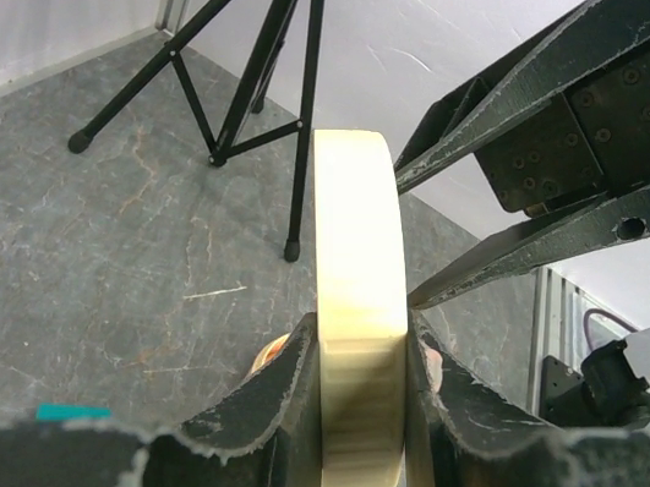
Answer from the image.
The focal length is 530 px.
depth to the surface at <103, 219>: 55 centimeters
distance camera to the surface at <301, 313>: 58 centimeters
the surface at <208, 361> camera distance: 50 centimeters
the surface at <151, 230> compared to the surface at <580, 344>, nearer: The surface at <151, 230>
distance from camera to the surface at <344, 338>: 12 centimeters
the surface at <151, 230>–the surface at <301, 313> distance: 18 centimeters
straight-line distance the surface at <344, 338> to the surface at <208, 361>: 41 centimeters
